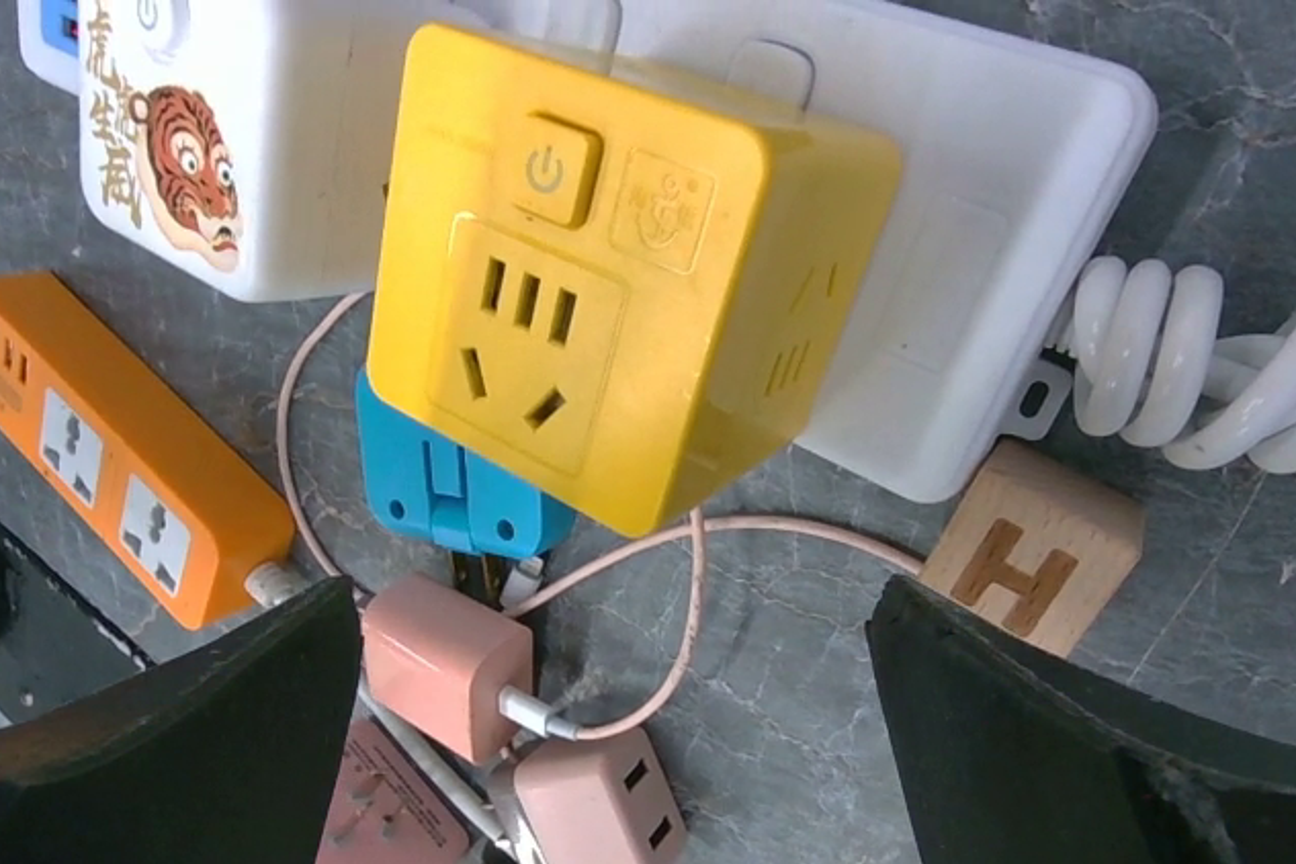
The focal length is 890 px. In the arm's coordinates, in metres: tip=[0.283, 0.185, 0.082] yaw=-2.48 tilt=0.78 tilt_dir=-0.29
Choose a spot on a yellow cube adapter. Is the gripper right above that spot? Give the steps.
Yellow cube adapter: pixel (637, 213)
Going straight down, the gripper lands at: (774, 488)
Error right in the picture ~ 0.013 m (as if seen from straight overhead; perspective puts the point's pixel left of the landing spot)
Error up in the picture ~ 0.061 m
Picture right, in the arm's axes = (cos(yaw), sin(yaw)) = (cos(-2.48), sin(-2.48)) = (-0.789, -0.614)
Picture up, in the arm's axes = (-sin(yaw), cos(yaw)) = (0.614, -0.789)
Move = error right * picture right + error up * picture up = 0.013 * (-0.789, -0.614) + 0.061 * (0.614, -0.789) = (0.027, -0.056) m
Goal = tip + move = (0.283, 0.185) + (0.027, -0.056) = (0.310, 0.129) m
Length of the move = sqrt(0.027**2 + (-0.056)**2) = 0.062 m
Lined up (within 0.02 m)? 0.062 >= 0.02, so no
